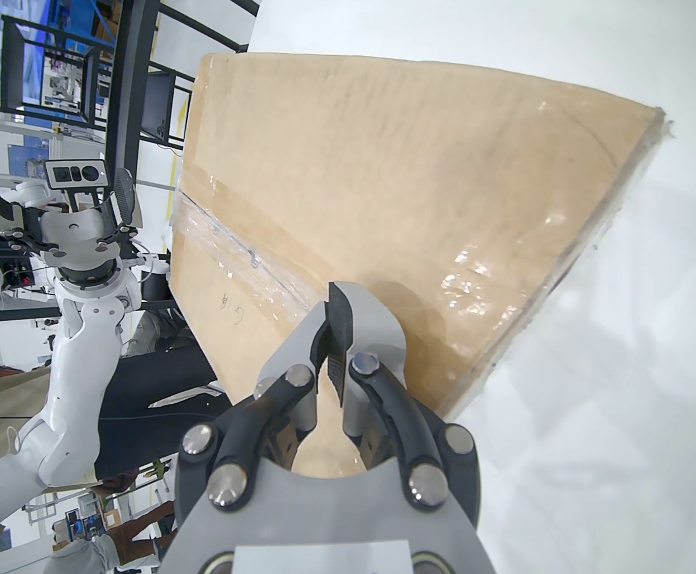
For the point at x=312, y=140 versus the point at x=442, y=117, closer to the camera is the point at x=442, y=117.
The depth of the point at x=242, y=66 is 0.181 m.
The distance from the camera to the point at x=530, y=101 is 0.080 m.
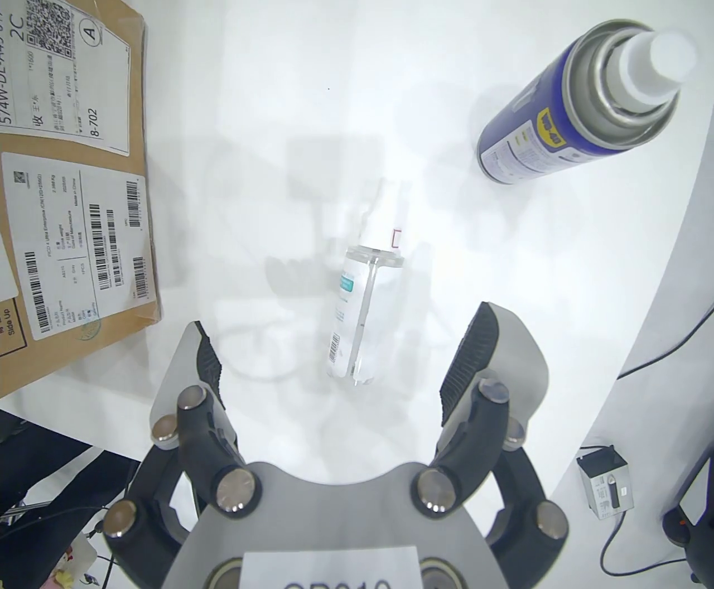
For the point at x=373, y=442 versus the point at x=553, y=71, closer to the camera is the point at x=553, y=71.
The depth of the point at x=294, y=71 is 0.177 m.
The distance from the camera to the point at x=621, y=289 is 0.188 m.
